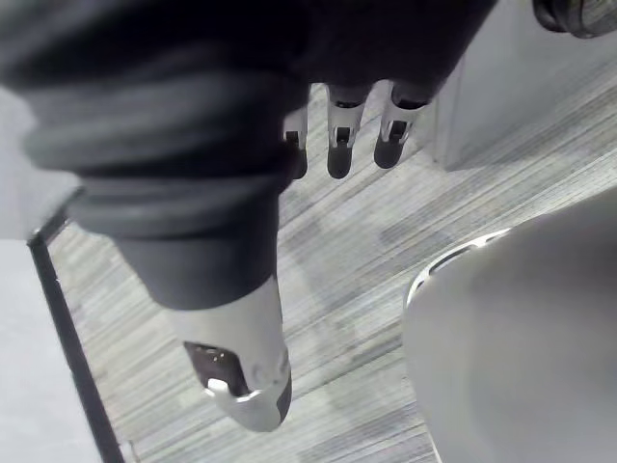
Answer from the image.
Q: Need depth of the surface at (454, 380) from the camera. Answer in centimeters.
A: 11 cm
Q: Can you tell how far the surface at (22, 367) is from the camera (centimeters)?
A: 79 cm
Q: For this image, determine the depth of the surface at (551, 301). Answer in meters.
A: 0.10 m
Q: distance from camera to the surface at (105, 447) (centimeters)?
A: 84 cm
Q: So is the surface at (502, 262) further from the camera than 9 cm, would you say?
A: Yes
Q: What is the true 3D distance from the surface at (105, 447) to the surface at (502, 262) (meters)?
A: 1.13 m
